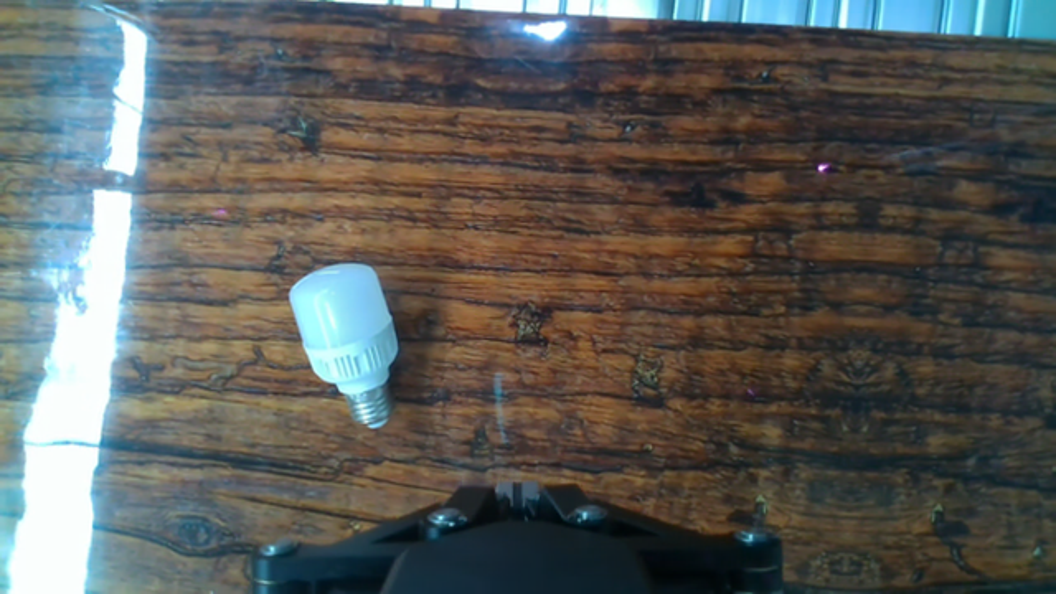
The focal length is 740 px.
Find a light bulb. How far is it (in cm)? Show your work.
Location: (342, 314)
Edges: (326, 267), (379, 427)
Size in pixels = √((379 − 326)² + (427 − 267)²) = 169 px
True size ≈ 9.7 cm
Distance from the camera = focal length × true size / size in pixels = 740 × 9.7 / 169 = 42.5 cm
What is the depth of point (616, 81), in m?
0.44
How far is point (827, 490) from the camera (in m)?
0.45
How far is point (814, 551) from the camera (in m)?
0.45
